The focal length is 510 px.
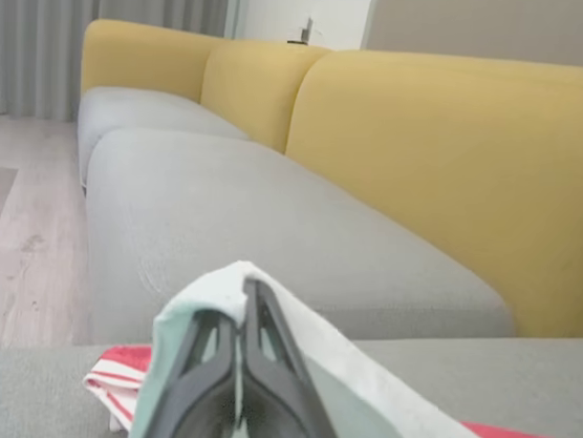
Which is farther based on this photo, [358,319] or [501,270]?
[501,270]

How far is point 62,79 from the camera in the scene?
324.5cm

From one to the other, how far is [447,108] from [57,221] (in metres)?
1.214

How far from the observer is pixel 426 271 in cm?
76.1

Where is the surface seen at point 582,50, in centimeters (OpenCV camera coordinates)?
(58.6, -33.8, 111.7)

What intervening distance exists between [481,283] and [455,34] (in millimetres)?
912

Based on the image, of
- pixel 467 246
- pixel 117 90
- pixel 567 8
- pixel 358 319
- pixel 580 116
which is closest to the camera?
pixel 358 319

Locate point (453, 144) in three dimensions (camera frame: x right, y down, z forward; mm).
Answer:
(294, -135, 990)

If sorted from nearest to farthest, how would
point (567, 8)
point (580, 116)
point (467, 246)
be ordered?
point (580, 116) < point (467, 246) < point (567, 8)

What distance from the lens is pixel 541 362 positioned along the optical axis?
1.643ft

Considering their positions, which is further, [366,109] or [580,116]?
[366,109]

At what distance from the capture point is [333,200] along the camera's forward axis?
104.4 centimetres

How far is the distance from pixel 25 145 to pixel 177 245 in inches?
86.23

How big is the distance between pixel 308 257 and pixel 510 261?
1.138 ft

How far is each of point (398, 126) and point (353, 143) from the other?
182 mm

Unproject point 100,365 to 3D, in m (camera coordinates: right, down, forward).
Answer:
(-0.114, 0.087, 0.291)

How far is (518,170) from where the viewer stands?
84.8cm

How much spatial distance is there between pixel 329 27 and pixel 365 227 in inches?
58.50

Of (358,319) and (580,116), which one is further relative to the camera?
(580,116)

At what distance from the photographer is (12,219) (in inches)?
60.40

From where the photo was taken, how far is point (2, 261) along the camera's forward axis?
1.259 meters

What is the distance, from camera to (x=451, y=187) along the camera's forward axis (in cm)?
97.8

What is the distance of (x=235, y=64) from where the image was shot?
2207 mm
